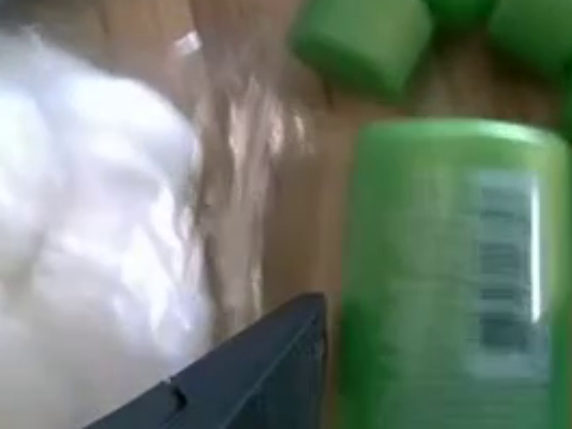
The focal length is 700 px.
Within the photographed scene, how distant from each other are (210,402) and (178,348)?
0.045m

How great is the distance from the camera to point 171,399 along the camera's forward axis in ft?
0.237

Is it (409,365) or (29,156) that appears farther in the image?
(29,156)

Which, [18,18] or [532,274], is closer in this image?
[532,274]

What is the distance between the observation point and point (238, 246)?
0.418 ft

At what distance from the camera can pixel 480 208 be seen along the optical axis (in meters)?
0.100

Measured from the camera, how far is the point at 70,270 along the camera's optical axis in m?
0.118

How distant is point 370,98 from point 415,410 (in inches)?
2.31

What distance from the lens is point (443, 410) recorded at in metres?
0.097

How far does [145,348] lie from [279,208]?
1.33 inches

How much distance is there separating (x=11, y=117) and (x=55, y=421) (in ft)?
0.162

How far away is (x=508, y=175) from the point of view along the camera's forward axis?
101mm

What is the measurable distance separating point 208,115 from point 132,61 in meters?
0.018

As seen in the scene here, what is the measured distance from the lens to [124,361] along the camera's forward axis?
113 millimetres

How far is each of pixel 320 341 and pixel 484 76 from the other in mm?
64

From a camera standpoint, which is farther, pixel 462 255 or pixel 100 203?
pixel 100 203

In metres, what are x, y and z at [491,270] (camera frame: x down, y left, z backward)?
(0.008, -0.030, -0.098)

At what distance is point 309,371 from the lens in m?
0.093

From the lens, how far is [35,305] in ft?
0.376

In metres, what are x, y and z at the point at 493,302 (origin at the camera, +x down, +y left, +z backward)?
(0.013, -0.030, -0.098)

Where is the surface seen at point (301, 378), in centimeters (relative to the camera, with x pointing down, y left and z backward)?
(2.1, -0.2, -8.9)
